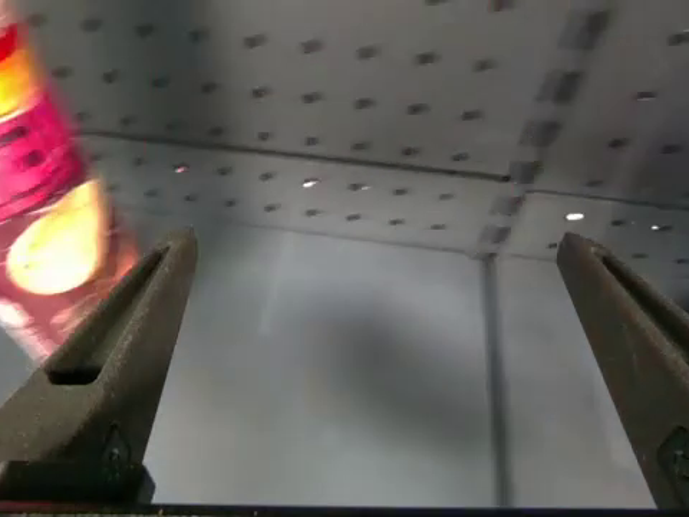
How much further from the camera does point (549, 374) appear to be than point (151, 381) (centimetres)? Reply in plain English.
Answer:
Estimated 15.4 centimetres.
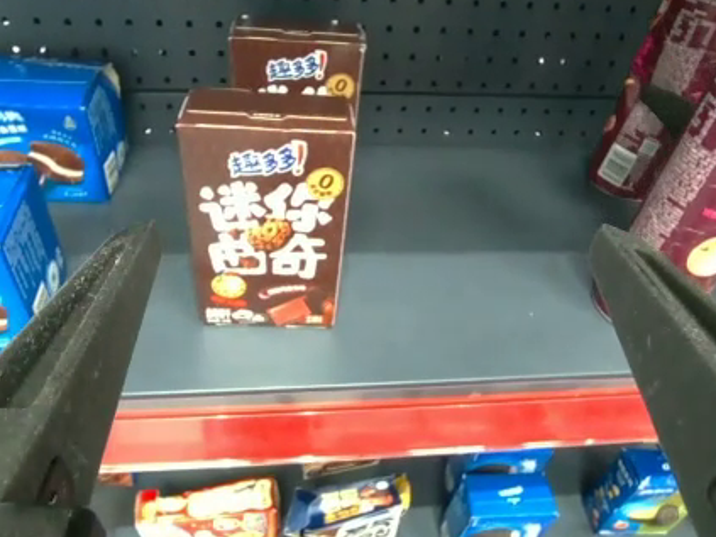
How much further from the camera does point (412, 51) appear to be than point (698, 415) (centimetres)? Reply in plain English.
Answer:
Estimated 41.2 centimetres.
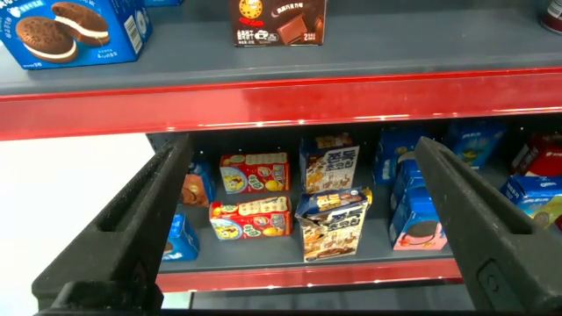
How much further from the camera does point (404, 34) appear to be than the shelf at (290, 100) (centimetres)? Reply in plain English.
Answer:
Estimated 4.5 centimetres.
